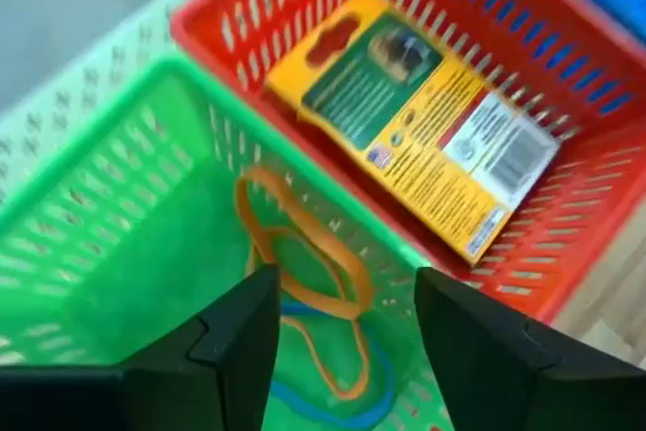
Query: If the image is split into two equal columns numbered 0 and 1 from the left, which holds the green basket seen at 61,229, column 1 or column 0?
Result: column 0
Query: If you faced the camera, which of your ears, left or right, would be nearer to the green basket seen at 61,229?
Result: right
